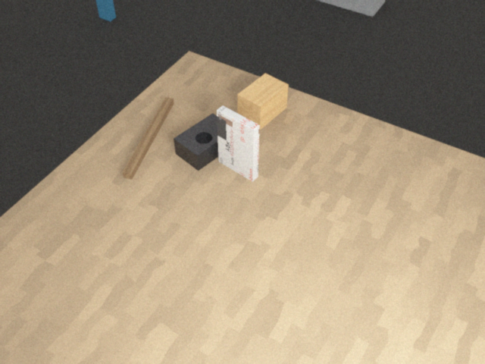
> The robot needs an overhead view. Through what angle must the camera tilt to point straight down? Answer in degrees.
42
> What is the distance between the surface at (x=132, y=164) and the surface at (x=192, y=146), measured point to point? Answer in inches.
4
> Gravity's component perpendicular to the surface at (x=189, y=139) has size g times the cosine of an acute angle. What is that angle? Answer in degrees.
0
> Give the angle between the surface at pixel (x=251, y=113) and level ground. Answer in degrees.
90
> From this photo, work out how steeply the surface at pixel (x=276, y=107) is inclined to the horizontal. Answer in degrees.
90
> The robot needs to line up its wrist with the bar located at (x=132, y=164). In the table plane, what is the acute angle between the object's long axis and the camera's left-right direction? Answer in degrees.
75
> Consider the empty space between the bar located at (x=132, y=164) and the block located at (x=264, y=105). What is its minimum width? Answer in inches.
4
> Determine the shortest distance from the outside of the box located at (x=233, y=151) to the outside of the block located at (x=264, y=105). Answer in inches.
3
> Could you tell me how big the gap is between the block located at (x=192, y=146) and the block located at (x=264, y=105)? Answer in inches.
2
